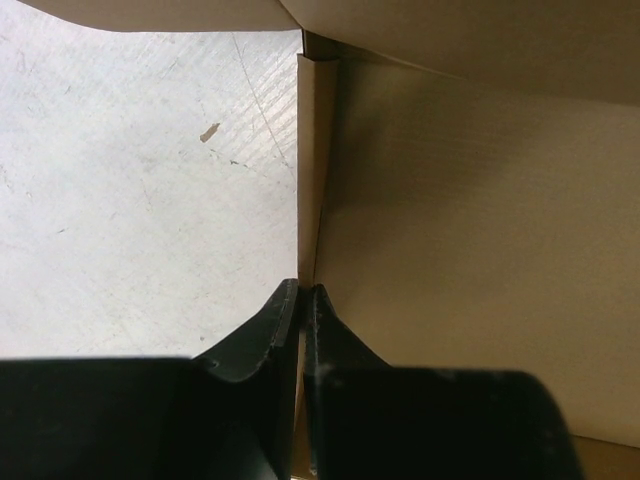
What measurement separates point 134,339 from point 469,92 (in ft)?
0.771

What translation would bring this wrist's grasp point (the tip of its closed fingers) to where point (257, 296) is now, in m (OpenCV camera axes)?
(-0.028, 0.012, 0.068)

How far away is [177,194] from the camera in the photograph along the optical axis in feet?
0.649

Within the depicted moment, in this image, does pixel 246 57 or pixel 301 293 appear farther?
pixel 246 57

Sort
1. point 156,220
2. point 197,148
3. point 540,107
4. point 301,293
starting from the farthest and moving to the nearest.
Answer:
point 156,220 → point 197,148 → point 540,107 → point 301,293

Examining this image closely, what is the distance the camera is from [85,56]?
0.175 m

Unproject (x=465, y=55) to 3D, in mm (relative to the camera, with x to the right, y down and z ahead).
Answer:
(57, -74, 152)

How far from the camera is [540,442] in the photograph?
29 mm

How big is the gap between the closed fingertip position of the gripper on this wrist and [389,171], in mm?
70

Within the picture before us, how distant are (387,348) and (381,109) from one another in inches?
4.95

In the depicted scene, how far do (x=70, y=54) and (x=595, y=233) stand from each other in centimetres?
25.3

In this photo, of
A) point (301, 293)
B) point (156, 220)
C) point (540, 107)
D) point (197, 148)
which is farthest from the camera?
point (156, 220)

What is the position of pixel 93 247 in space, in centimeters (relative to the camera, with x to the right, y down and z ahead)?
(-12.7, 0.2, 22.2)

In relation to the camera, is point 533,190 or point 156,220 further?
point 156,220

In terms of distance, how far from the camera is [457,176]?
177 millimetres

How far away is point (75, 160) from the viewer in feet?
0.653

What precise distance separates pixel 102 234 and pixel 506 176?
20.9cm

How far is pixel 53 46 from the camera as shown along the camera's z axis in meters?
0.175

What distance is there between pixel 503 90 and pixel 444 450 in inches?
6.57

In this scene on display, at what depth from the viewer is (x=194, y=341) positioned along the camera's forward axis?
241 mm

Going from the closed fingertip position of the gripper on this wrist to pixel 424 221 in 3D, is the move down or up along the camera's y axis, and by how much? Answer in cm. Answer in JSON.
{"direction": "up", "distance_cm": 2.8}

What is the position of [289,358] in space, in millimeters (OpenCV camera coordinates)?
(-6, 25, 85)

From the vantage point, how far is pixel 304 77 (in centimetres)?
16.1

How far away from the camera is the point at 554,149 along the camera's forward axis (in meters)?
0.167

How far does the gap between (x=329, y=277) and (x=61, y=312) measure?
0.179 metres

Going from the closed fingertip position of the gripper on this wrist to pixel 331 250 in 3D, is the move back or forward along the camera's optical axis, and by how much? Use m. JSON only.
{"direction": "forward", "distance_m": 0.049}
